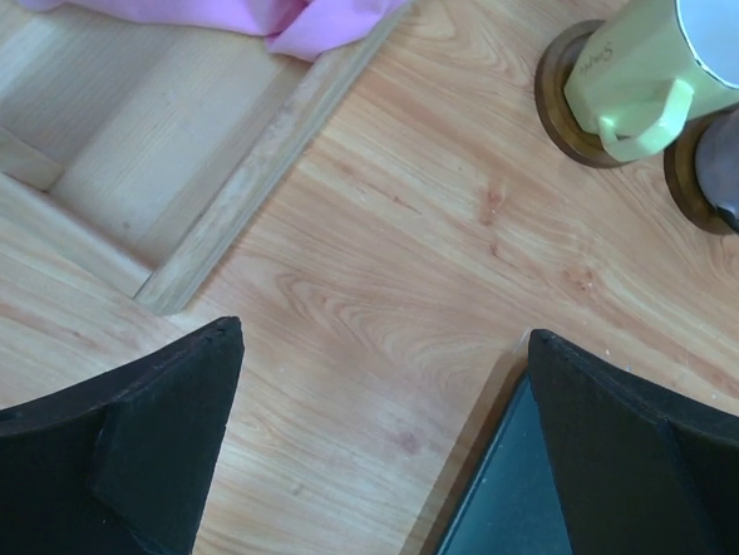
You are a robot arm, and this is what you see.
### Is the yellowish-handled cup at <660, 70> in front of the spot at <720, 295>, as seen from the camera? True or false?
True

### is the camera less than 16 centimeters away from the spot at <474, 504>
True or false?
False

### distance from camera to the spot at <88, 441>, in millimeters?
76 millimeters

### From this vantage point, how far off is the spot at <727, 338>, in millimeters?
377 millimeters

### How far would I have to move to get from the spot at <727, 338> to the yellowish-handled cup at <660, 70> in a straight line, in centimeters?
23.9 centimeters

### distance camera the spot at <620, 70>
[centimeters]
27.7 centimeters

